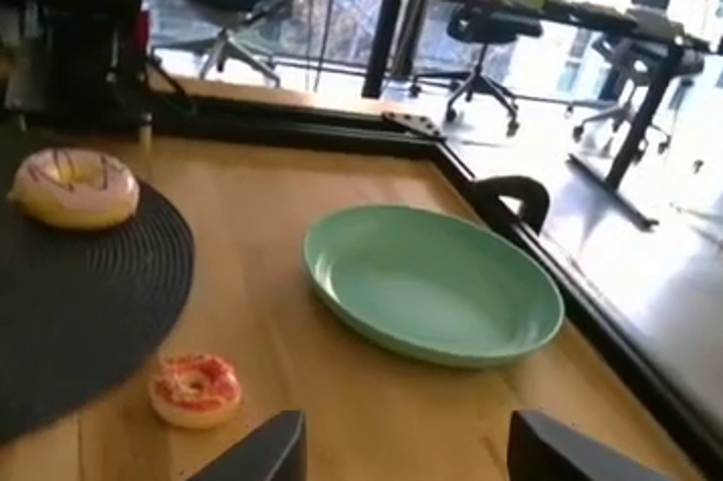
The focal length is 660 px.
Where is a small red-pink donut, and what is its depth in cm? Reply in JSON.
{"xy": [194, 389], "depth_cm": 35.1}
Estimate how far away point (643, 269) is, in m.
2.63
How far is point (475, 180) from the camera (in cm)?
65.9
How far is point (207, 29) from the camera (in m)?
3.21
